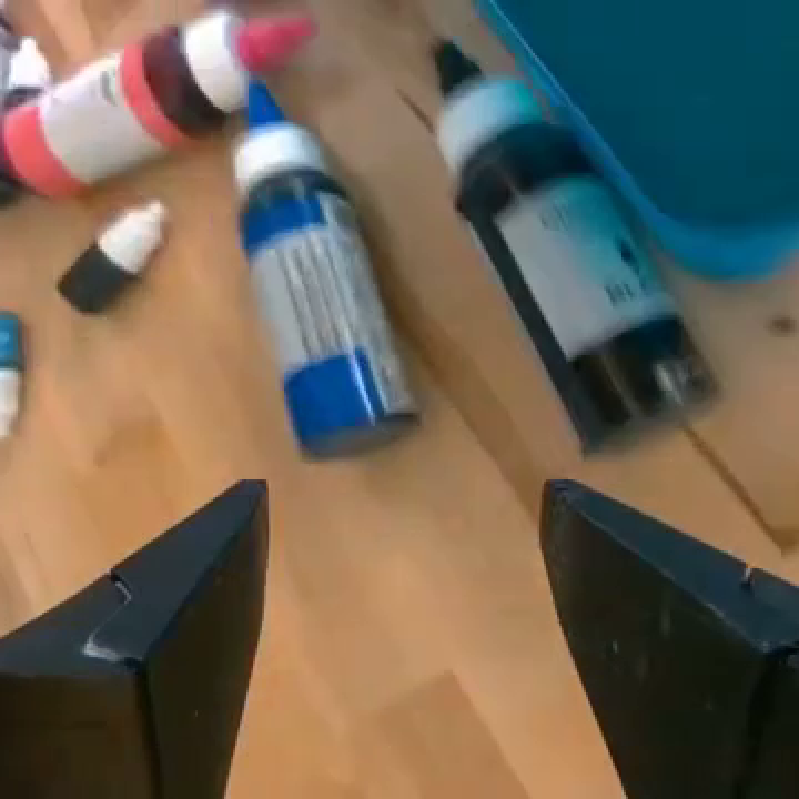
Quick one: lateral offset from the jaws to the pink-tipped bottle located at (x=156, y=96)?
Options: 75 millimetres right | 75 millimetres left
75 millimetres left
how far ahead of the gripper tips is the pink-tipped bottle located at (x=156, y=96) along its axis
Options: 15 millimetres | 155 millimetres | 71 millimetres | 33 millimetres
155 millimetres
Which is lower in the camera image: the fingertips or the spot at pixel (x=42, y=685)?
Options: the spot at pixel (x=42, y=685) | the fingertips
the spot at pixel (x=42, y=685)
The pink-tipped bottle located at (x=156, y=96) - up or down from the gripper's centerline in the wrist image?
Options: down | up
up
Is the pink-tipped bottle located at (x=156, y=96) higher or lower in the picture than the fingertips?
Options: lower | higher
higher
